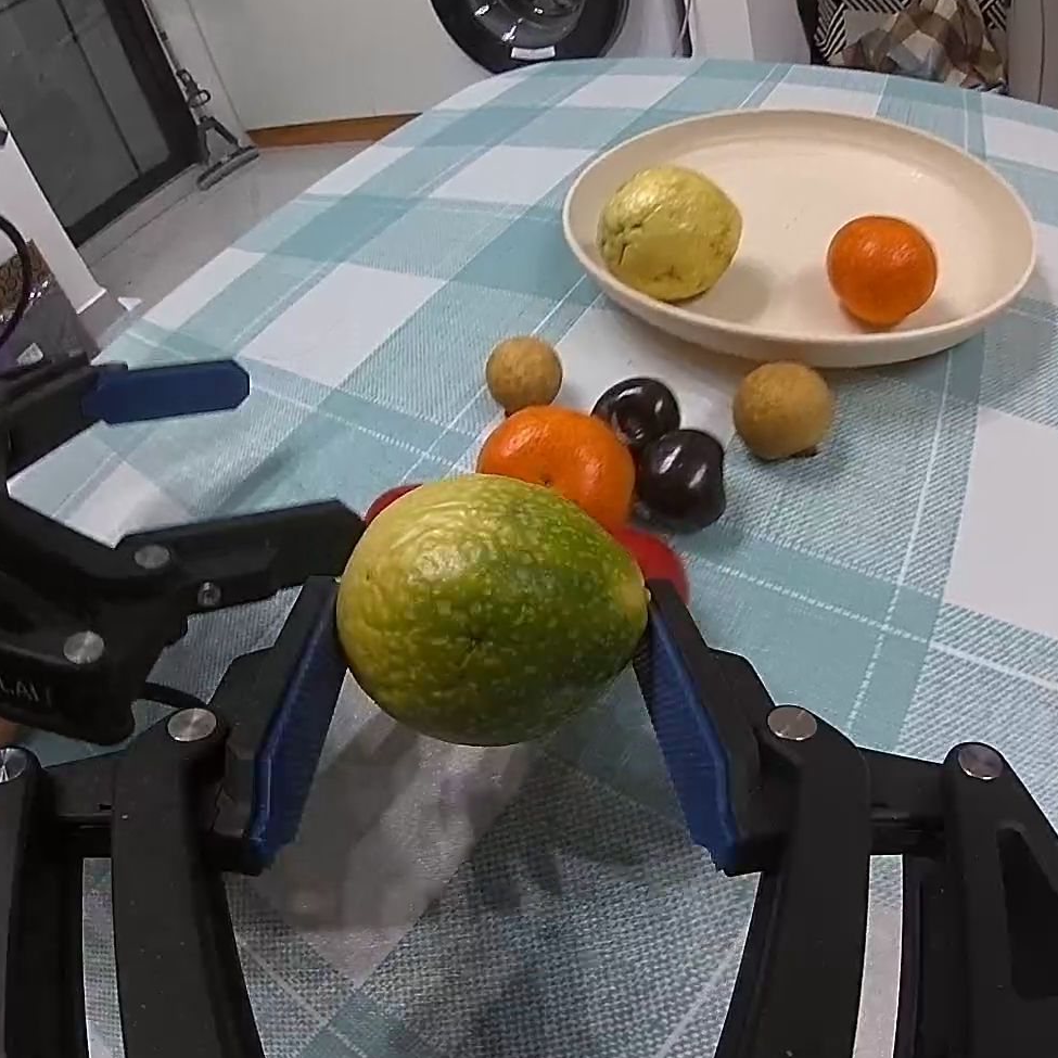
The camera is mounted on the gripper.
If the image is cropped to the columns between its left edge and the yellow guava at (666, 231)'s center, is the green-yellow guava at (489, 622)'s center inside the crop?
Yes

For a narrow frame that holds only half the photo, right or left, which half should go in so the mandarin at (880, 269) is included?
Right

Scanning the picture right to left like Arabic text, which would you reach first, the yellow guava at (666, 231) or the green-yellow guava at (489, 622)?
The yellow guava

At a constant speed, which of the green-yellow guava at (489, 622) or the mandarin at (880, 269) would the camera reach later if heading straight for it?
The mandarin

